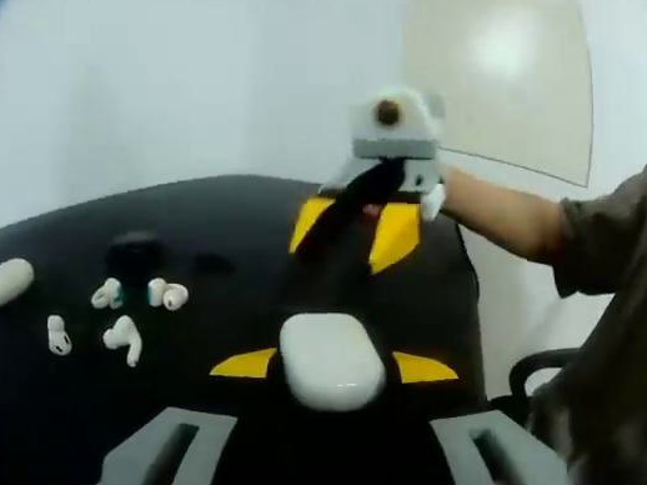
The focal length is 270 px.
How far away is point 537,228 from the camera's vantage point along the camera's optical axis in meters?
0.250

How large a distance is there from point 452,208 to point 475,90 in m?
0.490

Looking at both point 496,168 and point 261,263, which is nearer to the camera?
point 261,263

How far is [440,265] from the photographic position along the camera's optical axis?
256 mm

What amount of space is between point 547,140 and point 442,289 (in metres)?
0.639

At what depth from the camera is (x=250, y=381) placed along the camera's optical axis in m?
0.082

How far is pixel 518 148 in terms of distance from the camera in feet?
1.704

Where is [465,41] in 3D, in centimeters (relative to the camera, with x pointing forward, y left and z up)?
(47.7, -37.5, 53.4)

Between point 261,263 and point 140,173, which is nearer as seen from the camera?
point 261,263

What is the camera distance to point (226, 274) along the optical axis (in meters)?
0.204

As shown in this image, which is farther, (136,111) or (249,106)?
(249,106)

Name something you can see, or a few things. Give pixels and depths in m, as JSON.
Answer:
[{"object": "closed white charging case", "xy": [330, 361], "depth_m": 0.096}, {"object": "black tabletop", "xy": [227, 236], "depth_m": 0.285}]

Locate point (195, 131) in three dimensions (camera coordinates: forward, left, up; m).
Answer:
(0.649, 0.372, 0.312)

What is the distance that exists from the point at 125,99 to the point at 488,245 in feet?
3.207

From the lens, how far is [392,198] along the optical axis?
0.165 meters

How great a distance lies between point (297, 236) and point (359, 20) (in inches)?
29.95

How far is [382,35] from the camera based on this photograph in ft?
1.828

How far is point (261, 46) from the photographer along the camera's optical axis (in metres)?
0.690
